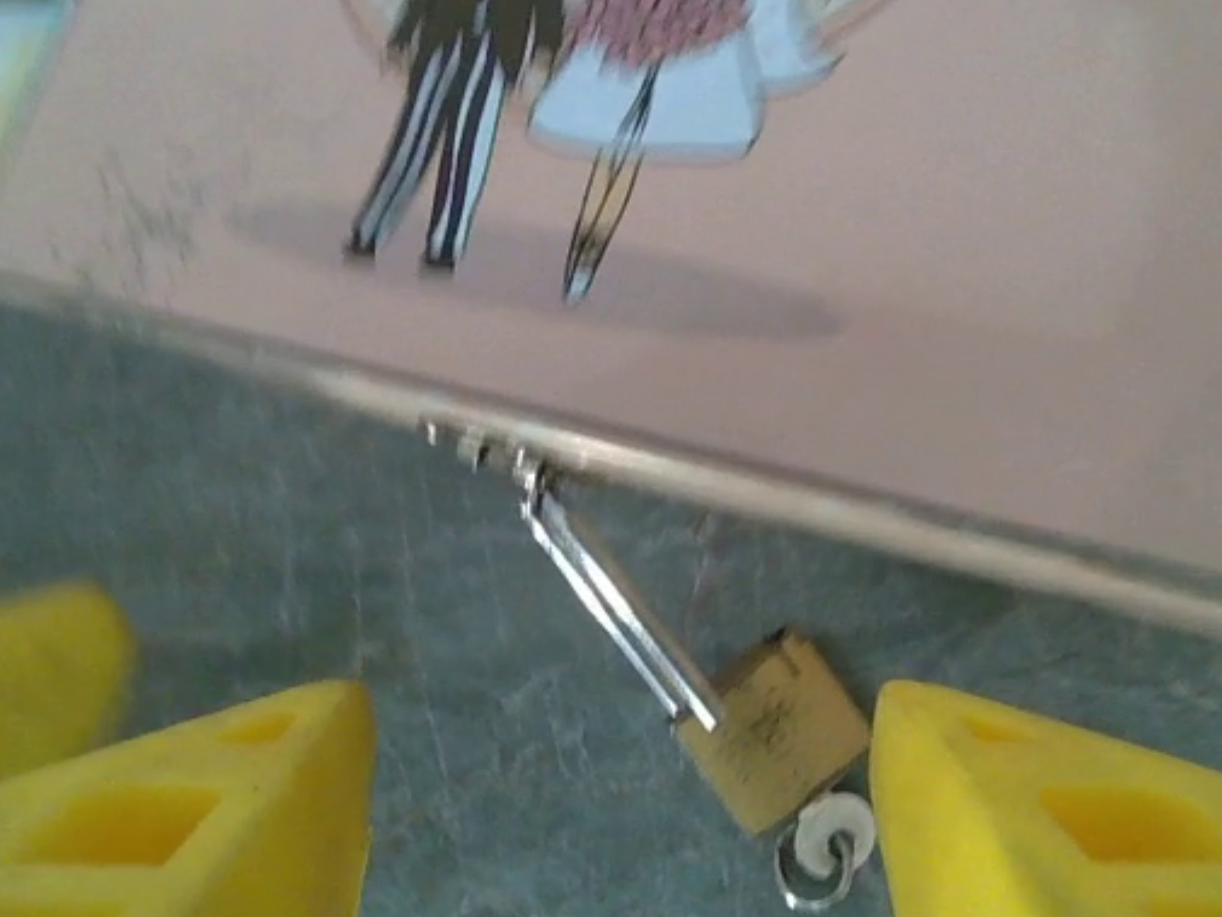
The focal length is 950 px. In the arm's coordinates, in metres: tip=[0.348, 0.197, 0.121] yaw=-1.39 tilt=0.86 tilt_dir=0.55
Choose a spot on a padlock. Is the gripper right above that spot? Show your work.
Padlock: pixel (768, 729)
Spot straight below the gripper: (813, 713)
Offset right in the picture ≈ -0.009 m
Offset up in the picture ≈ -0.002 m
Picture right, in the arm's axes = (cos(yaw), sin(yaw)) = (cos(-1.39), sin(-1.39)) = (0.180, -0.984)
Picture up, in the arm's axes = (-sin(yaw), cos(yaw)) = (0.984, 0.180)
Move = offset right * picture right + offset up * picture up = -0.009 * (0.180, -0.984) + (-0.002) * (0.984, 0.180) = (-0.004, 0.008) m
New position = tip + move = (0.348, 0.197) + (-0.004, 0.008) = (0.344, 0.205) m
Length of the move = sqrt((-0.004)^2 + 0.008^2) = 0.009 m
Lined up (within 0.02 m)? 0.009 < 0.02, so yes
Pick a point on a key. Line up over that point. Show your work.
Key: pixel (821, 848)
Spot straight below the gripper: (813, 713)
Offset right in the picture ≈ -0.003 m
Offset up in the picture ≈ -0.024 m
Picture right, in the arm's axes = (cos(yaw), sin(yaw)) = (cos(-1.39), sin(-1.39)) = (0.180, -0.984)
Picture up, in the arm's axes = (-sin(yaw), cos(yaw)) = (0.984, 0.180)
Move = offset right * picture right + offset up * picture up = -0.003 * (0.180, -0.984) + (-0.024) * (0.984, 0.180) = (-0.024, -0.001) m
New position = tip + move = (0.348, 0.197) + (-0.024, -0.001) = (0.324, 0.196) m
Length of the move = sqrt((-0.024)^2 + (-0.001)^2) = 0.024 m
Lined up before moving (within 0.02 m)? 0.024 >= 0.02, so no
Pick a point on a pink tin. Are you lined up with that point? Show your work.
Pink tin: pixel (1048, 163)
Spot straight below the gripper: (813, 713)
Offset right in the picture ≈ 0.047 m
Offset up in the picture ≈ 0.063 m
Picture right, in the arm's axes = (cos(yaw), sin(yaw)) = (cos(-1.39), sin(-1.39)) = (0.180, -0.984)
Picture up, in the arm's axes = (-sin(yaw), cos(yaw)) = (0.984, 0.180)
Move = offset right * picture right + offset up * picture up = 0.047 * (0.180, -0.984) + 0.063 * (0.984, 0.180) = (0.070, -0.035) m
New position = tip + move = (0.348, 0.197) + (0.070, -0.035) = (0.418, 0.162) m
Length of the move = sqrt(0.070^2 + (-0.035)^2) = 0.078 m
Lined up (within 0.02 m)? 0.078 >= 0.02, so no
